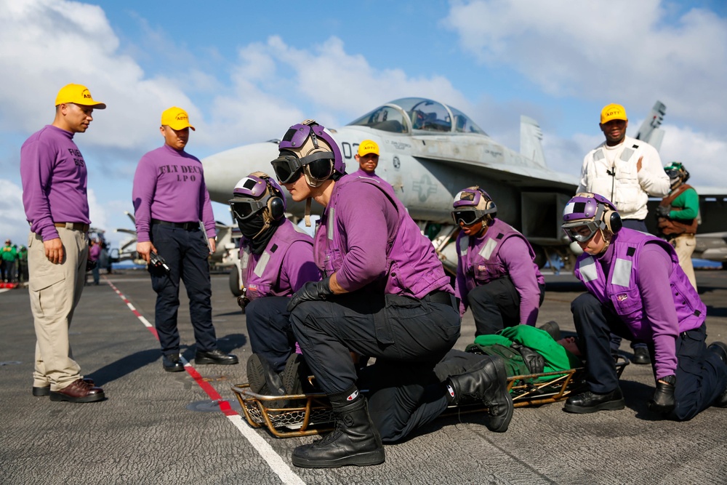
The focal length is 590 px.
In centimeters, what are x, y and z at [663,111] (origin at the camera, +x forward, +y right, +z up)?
(1752, 894, 390)

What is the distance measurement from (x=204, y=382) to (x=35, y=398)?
1.11 m

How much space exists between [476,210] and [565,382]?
5.03ft

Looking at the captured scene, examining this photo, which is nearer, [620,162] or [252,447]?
[252,447]

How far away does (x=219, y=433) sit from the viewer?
9.96ft

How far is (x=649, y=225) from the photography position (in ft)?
45.5

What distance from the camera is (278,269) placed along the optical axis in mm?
3646

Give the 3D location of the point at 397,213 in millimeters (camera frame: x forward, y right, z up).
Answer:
(2689, 155, 133)

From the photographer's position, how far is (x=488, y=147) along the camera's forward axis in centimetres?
1163

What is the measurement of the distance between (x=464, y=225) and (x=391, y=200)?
204 centimetres

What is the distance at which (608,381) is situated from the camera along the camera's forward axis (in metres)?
3.40

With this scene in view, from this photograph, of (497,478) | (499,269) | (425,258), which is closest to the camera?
(497,478)

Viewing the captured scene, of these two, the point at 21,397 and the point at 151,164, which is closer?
the point at 21,397

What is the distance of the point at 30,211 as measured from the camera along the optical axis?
12.4 feet

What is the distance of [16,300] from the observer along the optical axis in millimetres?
14727

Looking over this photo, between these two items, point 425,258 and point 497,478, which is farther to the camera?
point 425,258

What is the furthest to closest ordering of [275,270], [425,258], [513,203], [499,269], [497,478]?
[513,203], [499,269], [275,270], [425,258], [497,478]

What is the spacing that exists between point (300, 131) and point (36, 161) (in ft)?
6.71

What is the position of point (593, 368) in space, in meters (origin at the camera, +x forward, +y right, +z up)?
(3.45, 1.35, -0.74)

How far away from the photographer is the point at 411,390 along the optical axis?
2.79 metres

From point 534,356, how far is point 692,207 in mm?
4434

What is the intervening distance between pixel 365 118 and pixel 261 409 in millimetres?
8208

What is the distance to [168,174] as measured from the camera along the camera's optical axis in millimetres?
4992
